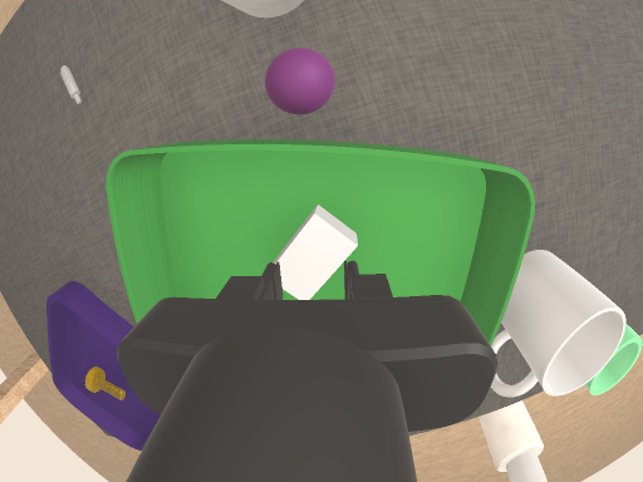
Could you estimate how far the spot at (x=158, y=16) is from the camera in centimeters?
Answer: about 16.3 centimeters
Estimate how far the plug at (x=70, y=83) lies from the block at (x=314, y=254) in the physical scene. Give it in centimeters.
Answer: about 27.4 centimeters
I'm trying to figure out if the tray at (x=88, y=352) or the plug at (x=70, y=83) is closer to the camera. Which?
Answer: the plug
is the mug at (x=551, y=320) nearer to camera compared to the bolt at (x=99, y=382)
Return a boolean.
Answer: true
